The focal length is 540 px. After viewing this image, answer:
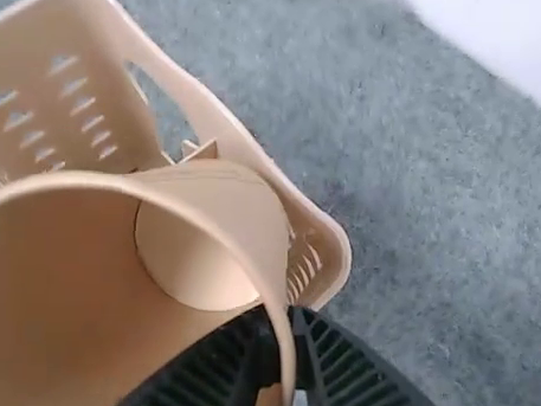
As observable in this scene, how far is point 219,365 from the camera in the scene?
10.6cm

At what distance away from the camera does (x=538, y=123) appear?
1.270 feet

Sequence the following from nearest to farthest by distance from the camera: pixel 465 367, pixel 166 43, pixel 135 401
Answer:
pixel 135 401
pixel 465 367
pixel 166 43

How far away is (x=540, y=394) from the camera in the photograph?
0.322 meters

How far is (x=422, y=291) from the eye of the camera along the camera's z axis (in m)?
0.342

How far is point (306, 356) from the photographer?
111mm

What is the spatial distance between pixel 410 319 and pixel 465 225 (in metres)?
0.078

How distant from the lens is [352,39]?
0.407m

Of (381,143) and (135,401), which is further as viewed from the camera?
(381,143)

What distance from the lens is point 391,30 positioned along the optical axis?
0.411 m

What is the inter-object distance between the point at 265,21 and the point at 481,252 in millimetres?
229

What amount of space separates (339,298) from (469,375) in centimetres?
9.3

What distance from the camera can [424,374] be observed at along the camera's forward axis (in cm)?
32.3

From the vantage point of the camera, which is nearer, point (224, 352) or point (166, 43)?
point (224, 352)

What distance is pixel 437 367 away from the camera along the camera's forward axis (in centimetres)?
32.5

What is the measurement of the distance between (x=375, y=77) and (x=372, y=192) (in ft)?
0.297

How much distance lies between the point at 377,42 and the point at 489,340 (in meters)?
0.230

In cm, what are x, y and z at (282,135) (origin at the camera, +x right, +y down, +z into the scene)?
(0.8, -4.7, 37.8)

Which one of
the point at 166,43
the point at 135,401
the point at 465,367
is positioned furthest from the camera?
the point at 166,43

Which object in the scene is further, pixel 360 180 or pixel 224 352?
pixel 360 180

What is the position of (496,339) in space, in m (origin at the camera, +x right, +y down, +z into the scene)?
(0.144, 0.087, 0.333)

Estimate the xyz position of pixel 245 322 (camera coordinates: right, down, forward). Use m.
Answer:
(-0.006, 0.027, 0.119)

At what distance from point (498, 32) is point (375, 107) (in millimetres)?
94
